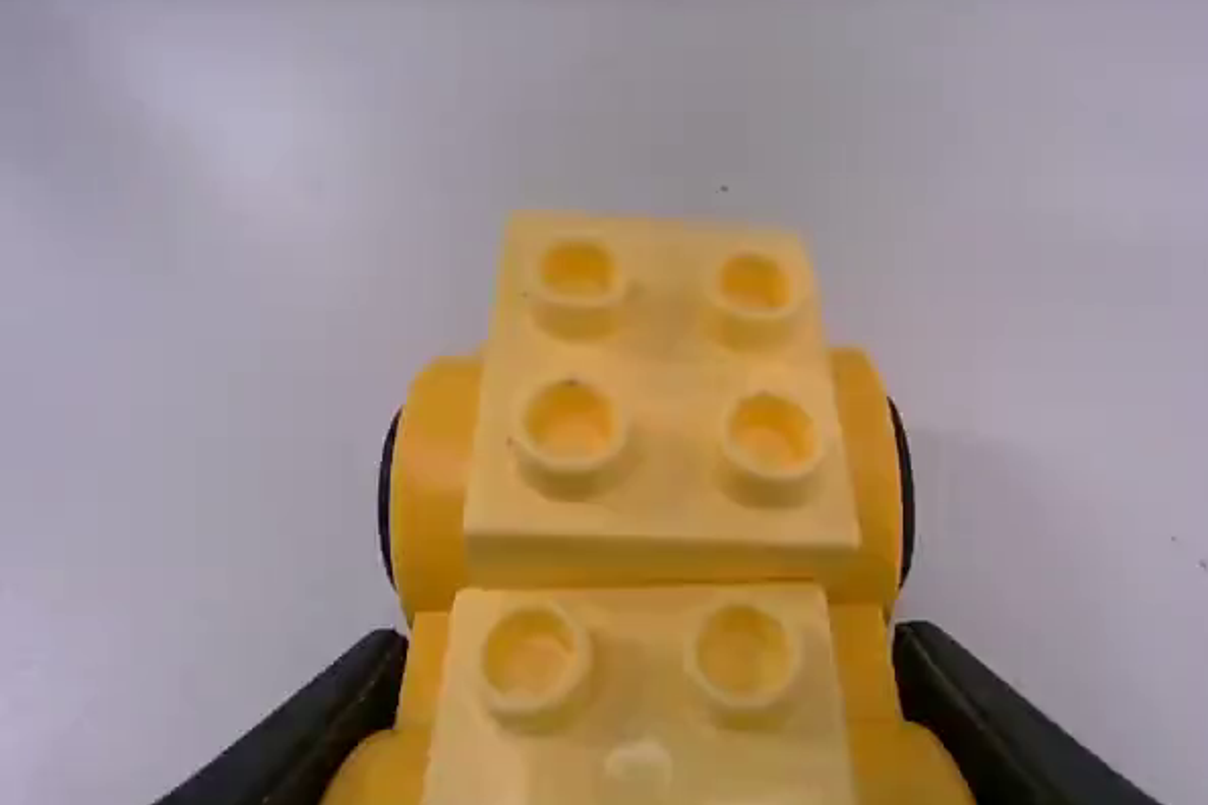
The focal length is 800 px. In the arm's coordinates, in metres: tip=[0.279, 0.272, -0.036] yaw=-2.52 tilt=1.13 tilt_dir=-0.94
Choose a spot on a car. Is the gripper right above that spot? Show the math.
Car: pixel (663, 405)
Spot straight below the gripper: (658, 673)
Error right in the image ≈ 0.002 m
Error up in the image ≈ 0.012 m
Image right, in the arm's axes = (cos(yaw), sin(yaw)) = (cos(-2.52), sin(-2.52)) = (-0.813, -0.582)
Image up, in the arm's axes = (-sin(yaw), cos(yaw)) = (0.582, -0.813)
Move = error right × image right + error up × image up = 0.002 × (-0.813, -0.582) + 0.012 × (0.582, -0.813) = (0.005, -0.011) m
Goal = tip + move = (0.279, 0.272) + (0.005, -0.011) = (0.284, 0.261) m
Distance to move = √(0.005² + (-0.011)²) = 0.012 m
Lined up (within 0.02 m)? 0.012 < 0.02, so yes
